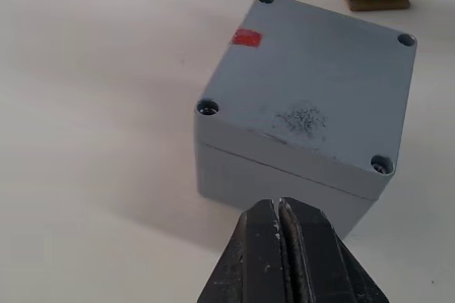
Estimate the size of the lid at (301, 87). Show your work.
Actual span ~ 6.9 cm
Edges: (221, 61), (402, 121)
Span in the image = sqrt((402 - 221)**2 + (121 - 61)**2) = 191 px
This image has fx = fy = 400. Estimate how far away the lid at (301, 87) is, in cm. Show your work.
Depth = focal length * actual span / span in the image = 400 * 6.9 / 191 = 14.5 cm
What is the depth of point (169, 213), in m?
0.174
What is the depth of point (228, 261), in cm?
7.2
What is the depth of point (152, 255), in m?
0.164
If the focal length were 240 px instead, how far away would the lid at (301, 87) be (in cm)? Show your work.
Depth = focal length * actual span / span in the image = 240 * 6.9 / 191 = 8.7 cm
